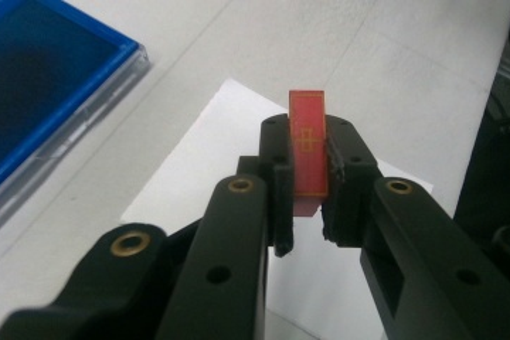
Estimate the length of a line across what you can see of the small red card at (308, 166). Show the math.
True span ≈ 4.4 cm
Opposite edges: (306, 90), (310, 215)
Apparent span = sqrt((310 - 306)^2 + (215 - 90)^2) = 125 px
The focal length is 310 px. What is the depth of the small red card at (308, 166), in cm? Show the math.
Distance = focal length * true span / apparent span = 310 * 4.4 / 125 = 10.9 cm
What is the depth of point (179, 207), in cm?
16.6
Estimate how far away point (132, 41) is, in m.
0.180
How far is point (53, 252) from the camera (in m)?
0.150
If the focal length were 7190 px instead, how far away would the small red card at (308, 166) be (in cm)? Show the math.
Distance = focal length * true span / apparent span = 7190 * 4.4 / 125 = 253.1 cm
